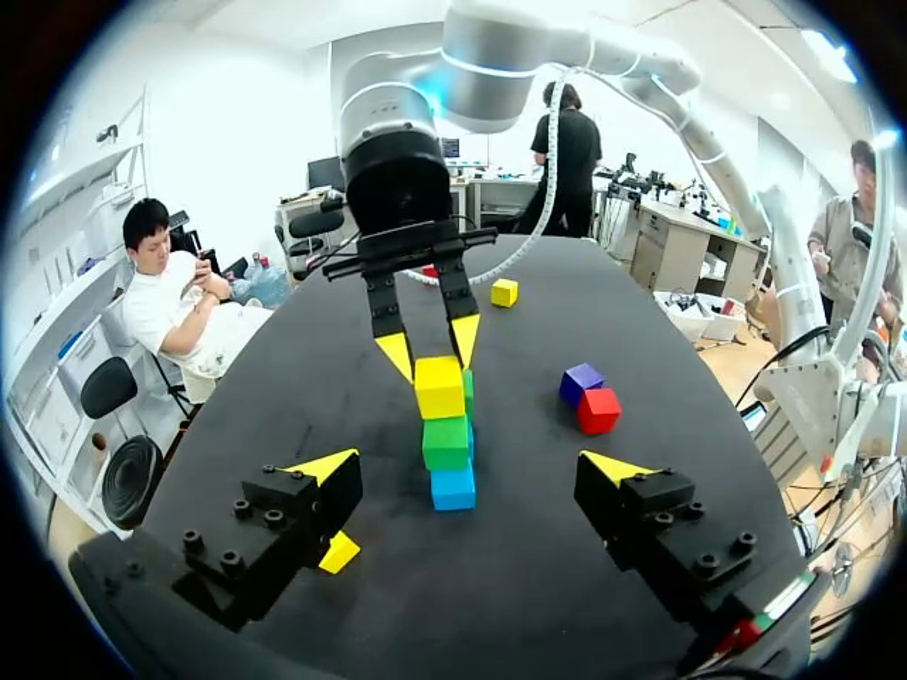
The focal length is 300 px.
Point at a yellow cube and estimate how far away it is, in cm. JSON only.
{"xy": [440, 374], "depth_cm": 19.1}
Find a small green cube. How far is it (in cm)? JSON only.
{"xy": [445, 435], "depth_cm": 19.0}
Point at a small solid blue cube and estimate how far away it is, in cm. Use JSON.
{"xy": [581, 378], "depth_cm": 27.3}
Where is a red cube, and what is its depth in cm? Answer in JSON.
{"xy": [600, 407], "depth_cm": 24.3}
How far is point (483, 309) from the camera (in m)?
0.436
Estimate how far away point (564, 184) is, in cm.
151.3
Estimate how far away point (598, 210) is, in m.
2.417
